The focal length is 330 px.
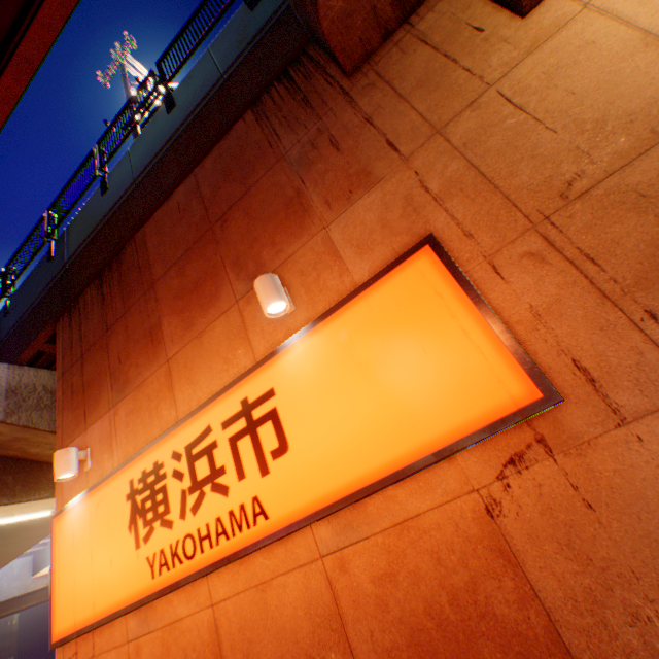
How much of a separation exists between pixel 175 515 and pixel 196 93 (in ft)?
24.2

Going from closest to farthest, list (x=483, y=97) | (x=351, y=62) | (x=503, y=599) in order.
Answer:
(x=503, y=599), (x=483, y=97), (x=351, y=62)

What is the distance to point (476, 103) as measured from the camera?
324 centimetres

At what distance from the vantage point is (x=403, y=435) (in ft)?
8.69

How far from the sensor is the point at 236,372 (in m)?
4.05

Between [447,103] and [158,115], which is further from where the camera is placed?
[158,115]

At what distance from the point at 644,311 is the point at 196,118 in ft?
24.2

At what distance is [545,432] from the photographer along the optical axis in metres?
2.34

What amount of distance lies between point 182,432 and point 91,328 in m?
3.87

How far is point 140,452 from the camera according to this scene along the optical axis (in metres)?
4.34

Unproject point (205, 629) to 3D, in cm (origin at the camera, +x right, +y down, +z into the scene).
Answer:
(-128, 310, 340)

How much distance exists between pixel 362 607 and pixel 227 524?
1.49m

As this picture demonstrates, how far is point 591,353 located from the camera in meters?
2.31

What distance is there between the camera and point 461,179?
10.3 ft

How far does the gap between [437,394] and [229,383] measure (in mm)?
2343

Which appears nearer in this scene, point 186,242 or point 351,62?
point 351,62

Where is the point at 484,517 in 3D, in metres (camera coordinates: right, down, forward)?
(1.13, 1.37, 2.40)

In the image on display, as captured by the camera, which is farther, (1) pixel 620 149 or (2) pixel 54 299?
(2) pixel 54 299

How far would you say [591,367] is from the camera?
229cm

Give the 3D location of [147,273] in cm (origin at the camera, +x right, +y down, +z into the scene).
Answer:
(-317, -98, 574)

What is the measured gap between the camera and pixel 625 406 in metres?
2.15

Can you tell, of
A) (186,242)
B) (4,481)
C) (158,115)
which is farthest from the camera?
(4,481)

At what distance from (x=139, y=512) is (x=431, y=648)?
11.5 feet
